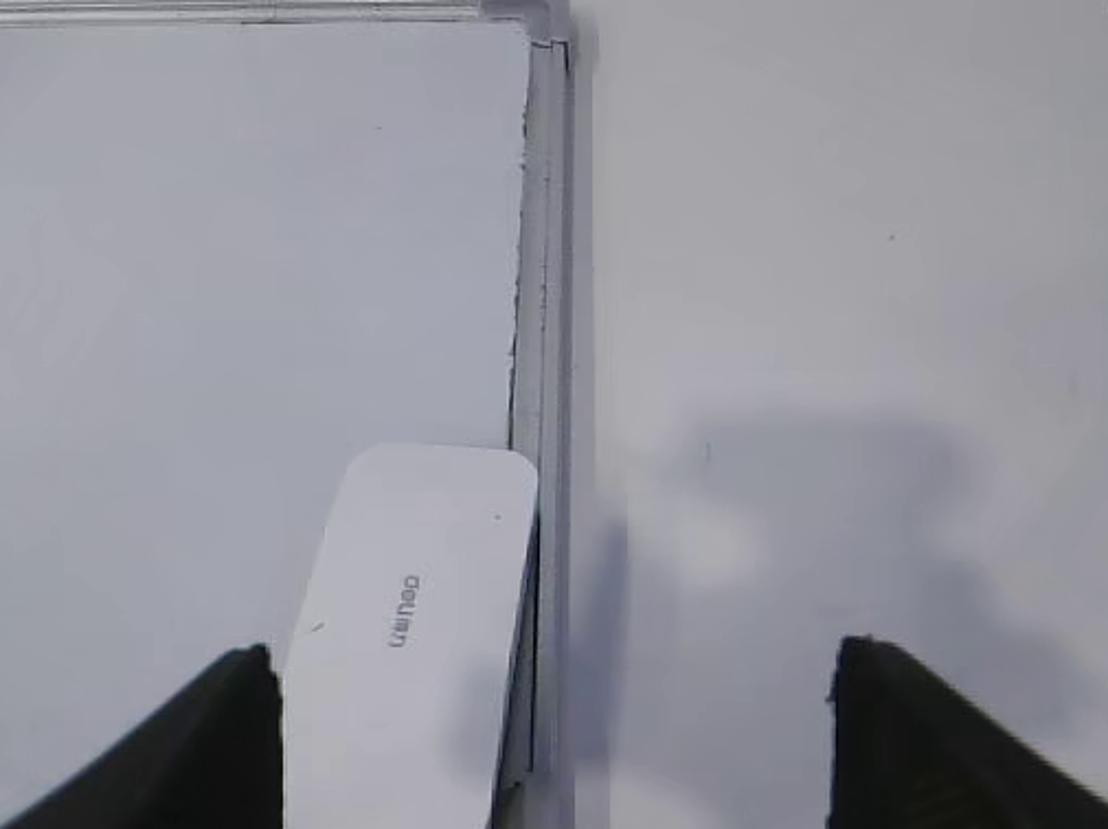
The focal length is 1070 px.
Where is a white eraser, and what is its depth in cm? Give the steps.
Position in the image: (398, 669)
Edges: (293, 640), (510, 671)
Span in the image = sqrt((510 - 293)^2 + (671 - 640)^2) = 219 px
True span: about 6.2 cm
Distance from the camera = focal length * true span / span in the image = 1070 * 6.2 / 219 = 30.3 cm
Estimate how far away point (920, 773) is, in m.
0.095
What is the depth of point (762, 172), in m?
0.466
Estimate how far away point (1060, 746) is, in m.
0.311
